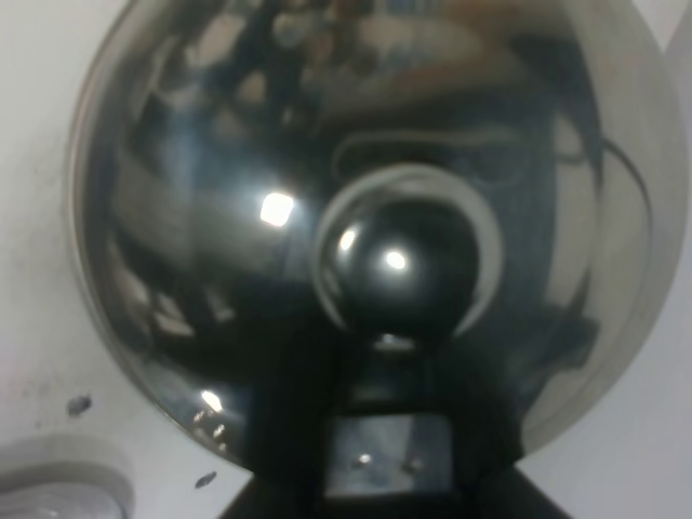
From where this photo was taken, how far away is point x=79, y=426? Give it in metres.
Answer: 0.267 m
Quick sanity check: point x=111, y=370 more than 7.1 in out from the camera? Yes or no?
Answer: yes
